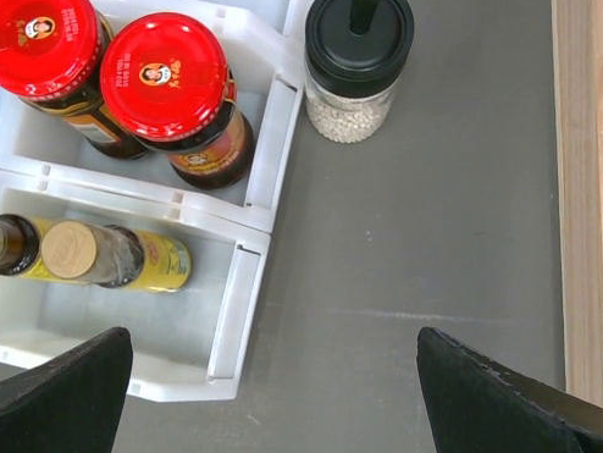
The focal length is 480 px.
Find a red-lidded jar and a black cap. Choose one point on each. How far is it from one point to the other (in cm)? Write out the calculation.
Red-lidded jar: pixel (43, 37), depth ~ 24.5 cm
Black cap: pixel (360, 18), depth ~ 24.8 cm
Offset in the image plane ~ 16.5 cm
Depth offset = 24.8 - 24.5 = 0.3 cm
Straight-line distance = sqrt(offset in the image plane**2 + depth offset**2) = sqrt(16.5**2 + 0.3**2) = 16.5 cm
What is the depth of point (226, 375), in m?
0.333
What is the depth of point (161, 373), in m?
0.325
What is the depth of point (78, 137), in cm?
37.6
